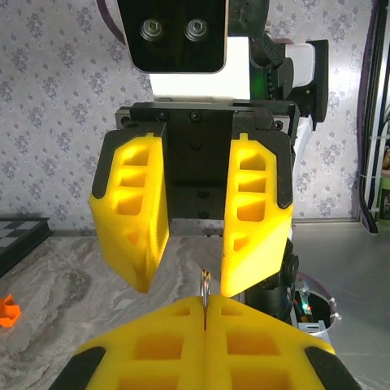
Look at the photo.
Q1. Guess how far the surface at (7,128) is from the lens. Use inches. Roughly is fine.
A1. Roughly 31 inches.

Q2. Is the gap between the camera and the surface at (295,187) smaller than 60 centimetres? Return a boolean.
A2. false

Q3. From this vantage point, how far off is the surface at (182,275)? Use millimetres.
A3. 621 millimetres.

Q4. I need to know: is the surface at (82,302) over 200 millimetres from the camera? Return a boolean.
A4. true

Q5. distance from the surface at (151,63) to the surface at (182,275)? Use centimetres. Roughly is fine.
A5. approx 53 centimetres

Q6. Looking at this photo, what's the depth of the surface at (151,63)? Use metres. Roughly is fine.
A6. Roughly 0.14 metres from the viewpoint.

